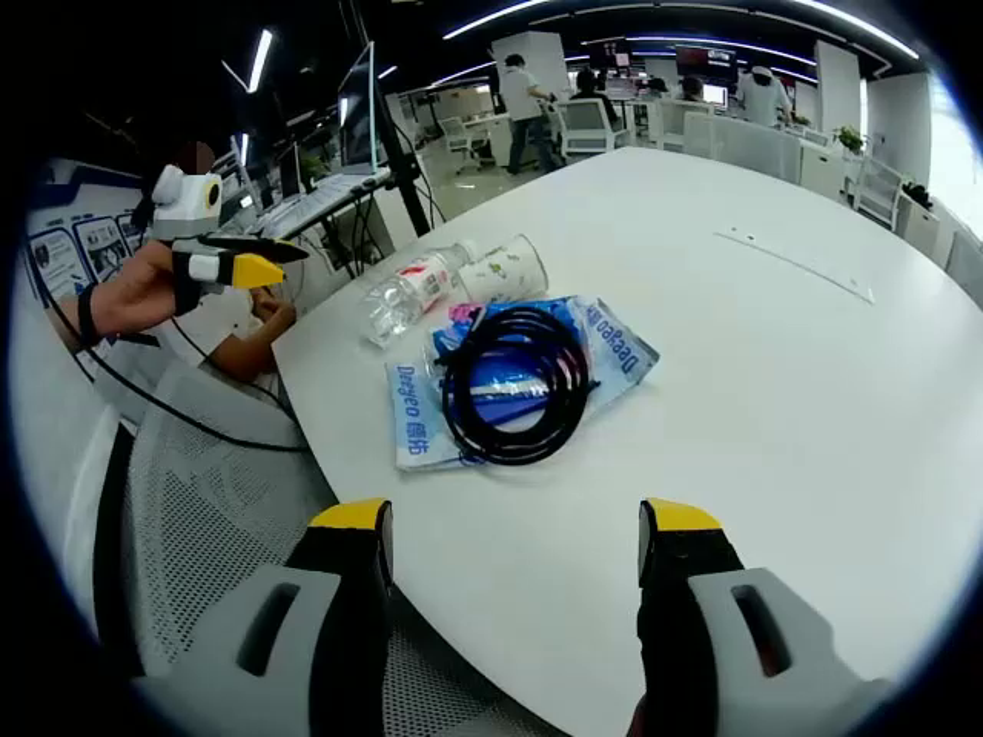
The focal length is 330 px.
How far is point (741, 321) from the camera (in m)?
0.268
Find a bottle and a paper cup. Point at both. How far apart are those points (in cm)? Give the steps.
Bottle: at (393, 306), depth ≈ 34.2 cm
Paper cup: at (510, 275), depth ≈ 31.4 cm
Gap across the image ≈ 13.0 cm
Depth gap = 34.2 - 31.4 = 2.8 cm
Straight-line distance = sqrt(gap across the image^2 + depth gap^2) = sqrt(13.0^2 + 2.8^2) = 13.3 cm
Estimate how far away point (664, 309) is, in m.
0.303
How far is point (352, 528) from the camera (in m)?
0.080
